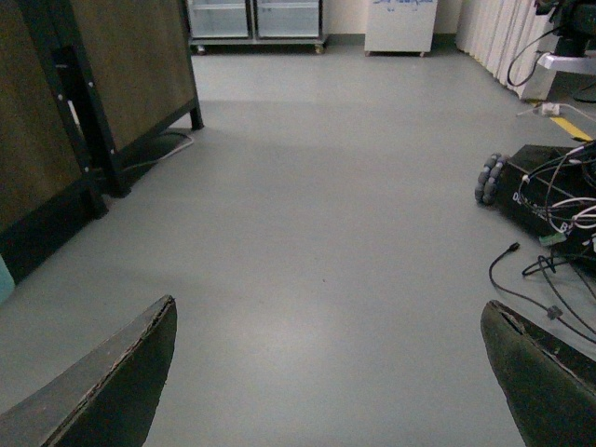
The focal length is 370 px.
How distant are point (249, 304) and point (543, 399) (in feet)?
2.534

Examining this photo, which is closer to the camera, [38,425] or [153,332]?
[38,425]

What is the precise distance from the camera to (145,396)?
0.082m

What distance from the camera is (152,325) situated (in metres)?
0.084

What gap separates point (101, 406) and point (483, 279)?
93.9cm

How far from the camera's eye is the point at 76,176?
3.425 feet

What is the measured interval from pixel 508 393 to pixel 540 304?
86.6cm

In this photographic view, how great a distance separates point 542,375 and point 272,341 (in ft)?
2.282

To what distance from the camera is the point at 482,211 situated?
1134 millimetres

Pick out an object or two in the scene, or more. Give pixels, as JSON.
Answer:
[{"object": "desk", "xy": [131, 65]}, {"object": "grey floor", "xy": [326, 206]}]

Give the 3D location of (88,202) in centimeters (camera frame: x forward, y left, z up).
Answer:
(111.6, 63.7, 7.7)

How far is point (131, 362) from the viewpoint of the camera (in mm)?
75

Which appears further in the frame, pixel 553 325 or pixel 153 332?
pixel 553 325

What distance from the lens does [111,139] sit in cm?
114.7

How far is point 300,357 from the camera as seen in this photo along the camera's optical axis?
70.6 centimetres

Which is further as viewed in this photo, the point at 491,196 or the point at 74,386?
the point at 491,196

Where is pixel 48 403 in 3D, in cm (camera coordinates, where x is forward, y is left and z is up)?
(6.3, 4.3, -3.0)

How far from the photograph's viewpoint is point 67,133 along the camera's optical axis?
99.5 cm
